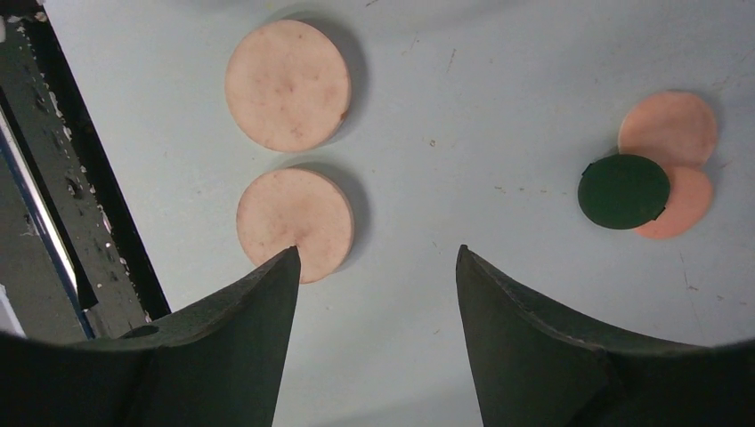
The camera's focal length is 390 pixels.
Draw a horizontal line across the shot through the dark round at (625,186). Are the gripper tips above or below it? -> below
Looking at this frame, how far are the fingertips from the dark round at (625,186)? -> 19.2 cm
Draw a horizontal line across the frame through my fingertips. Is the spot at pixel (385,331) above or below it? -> below
